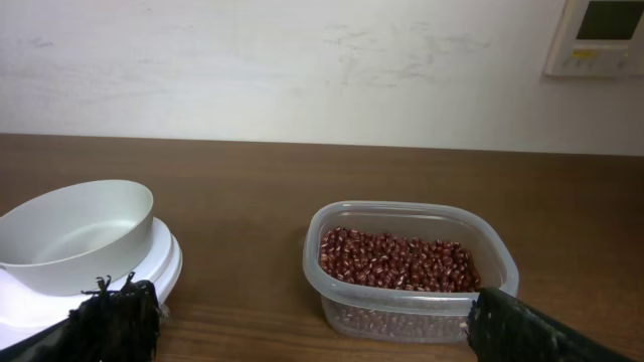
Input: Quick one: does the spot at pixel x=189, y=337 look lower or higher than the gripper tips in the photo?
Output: lower
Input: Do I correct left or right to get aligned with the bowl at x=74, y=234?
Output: left
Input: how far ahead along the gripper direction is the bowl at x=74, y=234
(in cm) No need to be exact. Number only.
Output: 19
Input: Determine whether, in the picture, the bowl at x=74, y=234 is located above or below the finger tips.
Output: above
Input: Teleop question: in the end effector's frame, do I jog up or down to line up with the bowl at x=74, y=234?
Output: down
